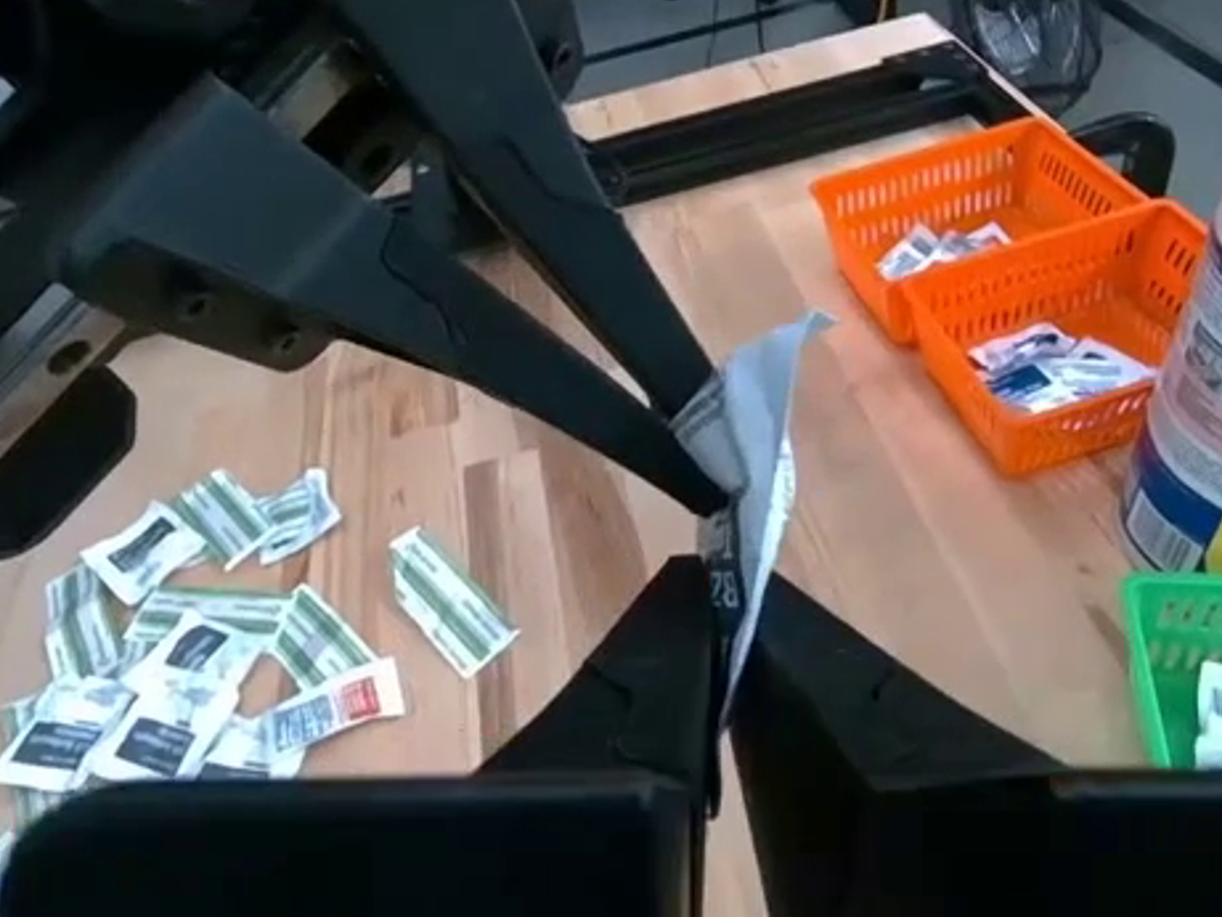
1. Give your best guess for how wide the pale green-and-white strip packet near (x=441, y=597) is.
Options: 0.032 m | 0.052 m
0.032 m
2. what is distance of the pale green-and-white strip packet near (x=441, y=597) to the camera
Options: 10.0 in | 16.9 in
16.9 in
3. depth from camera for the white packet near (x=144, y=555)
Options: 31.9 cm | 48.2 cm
48.2 cm
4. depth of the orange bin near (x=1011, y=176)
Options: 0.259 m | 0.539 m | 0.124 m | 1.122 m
0.539 m
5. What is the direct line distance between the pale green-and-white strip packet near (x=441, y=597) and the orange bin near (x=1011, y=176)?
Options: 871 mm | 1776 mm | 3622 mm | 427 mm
427 mm
